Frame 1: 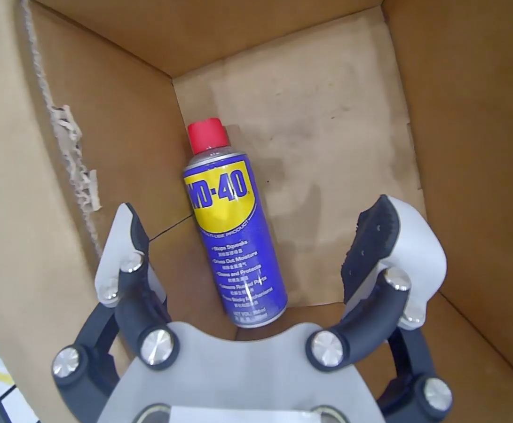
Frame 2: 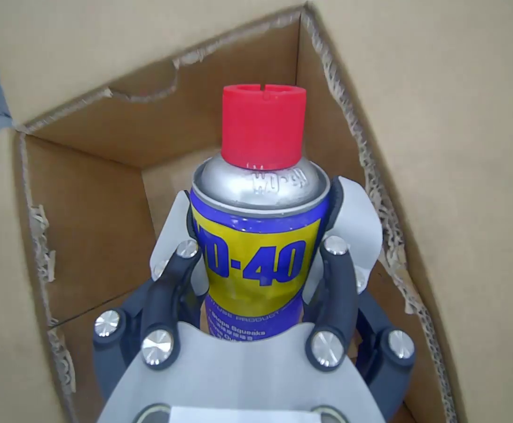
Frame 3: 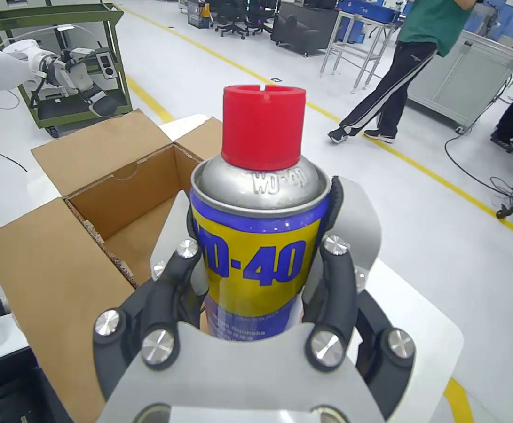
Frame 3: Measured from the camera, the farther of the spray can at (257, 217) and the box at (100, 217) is the box.
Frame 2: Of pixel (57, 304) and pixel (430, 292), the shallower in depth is pixel (430, 292).
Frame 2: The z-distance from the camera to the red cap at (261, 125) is 76 mm.
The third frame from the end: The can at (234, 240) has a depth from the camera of 196 mm.
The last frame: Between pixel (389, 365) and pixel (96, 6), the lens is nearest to pixel (389, 365).
